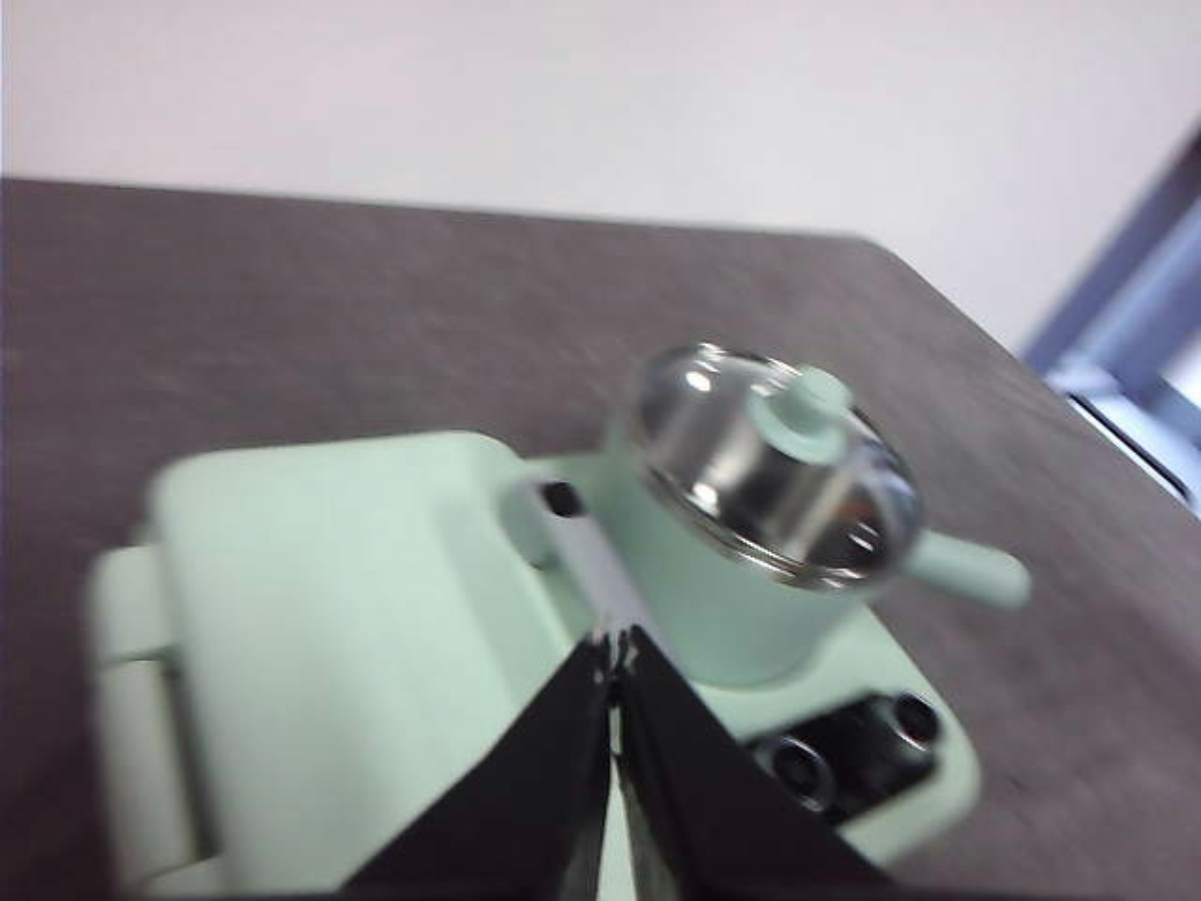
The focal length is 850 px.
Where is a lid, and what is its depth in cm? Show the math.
Location: (753, 445)
Endpoints: (639, 388), (915, 537)
Apparent size = √((915 − 639)² + (537 − 388)²) = 314 px
Physical size ≈ 14.8 cm
Distance = focal length × physical size ÷ apparent size = 850 × 14.8 ÷ 314 = 40.1 cm
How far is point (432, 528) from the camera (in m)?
0.38
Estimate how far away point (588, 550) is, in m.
0.35
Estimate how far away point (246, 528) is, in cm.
34.2
